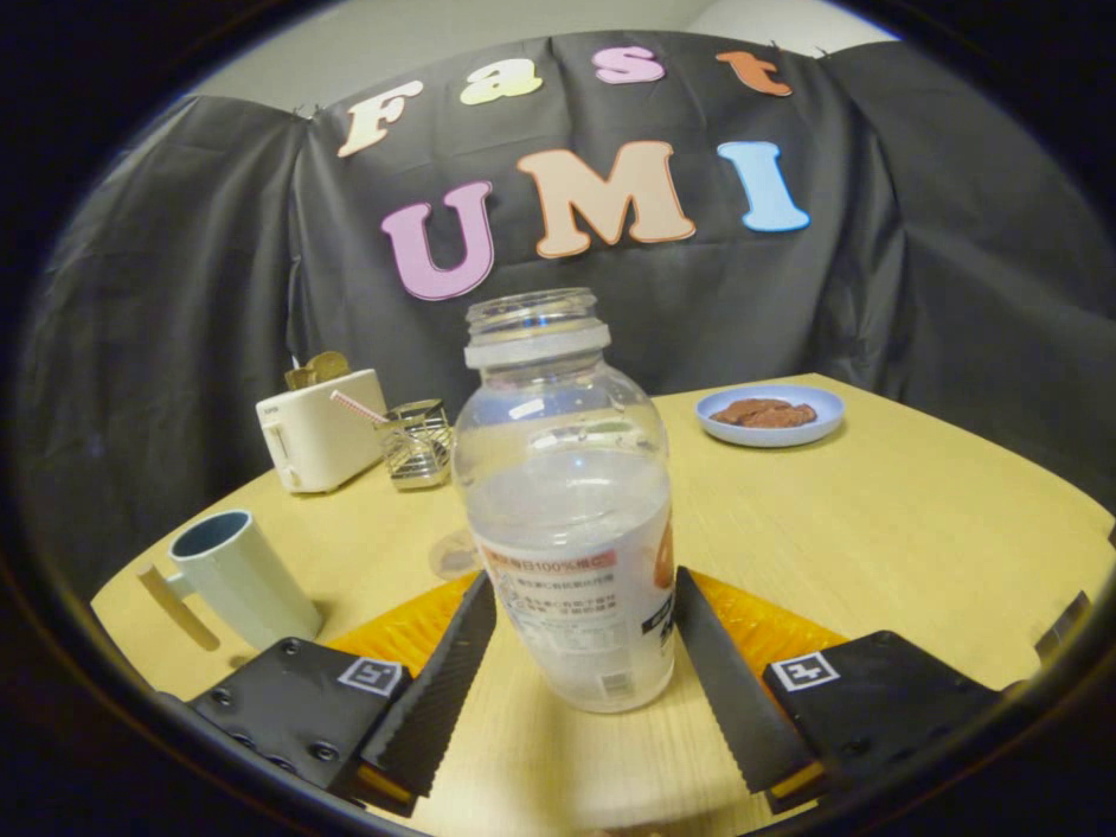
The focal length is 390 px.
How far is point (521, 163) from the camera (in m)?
0.680
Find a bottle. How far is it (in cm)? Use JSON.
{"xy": [562, 443], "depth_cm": 9.3}
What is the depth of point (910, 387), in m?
0.648
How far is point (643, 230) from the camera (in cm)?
70.7
